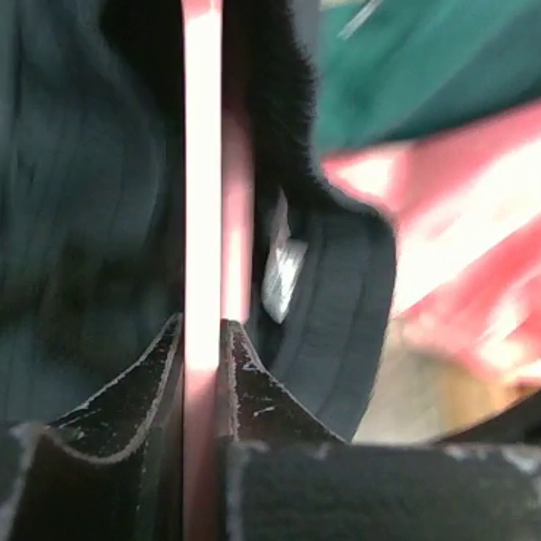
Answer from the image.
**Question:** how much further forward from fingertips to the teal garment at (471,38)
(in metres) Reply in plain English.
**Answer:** In the gripper's forward direction, the gap from the tips to the teal garment at (471,38) measures 0.226 metres.

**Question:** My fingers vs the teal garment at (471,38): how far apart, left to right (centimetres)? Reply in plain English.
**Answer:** To line the gripper up with the teal garment at (471,38), it needs to move 13.9 centimetres right.

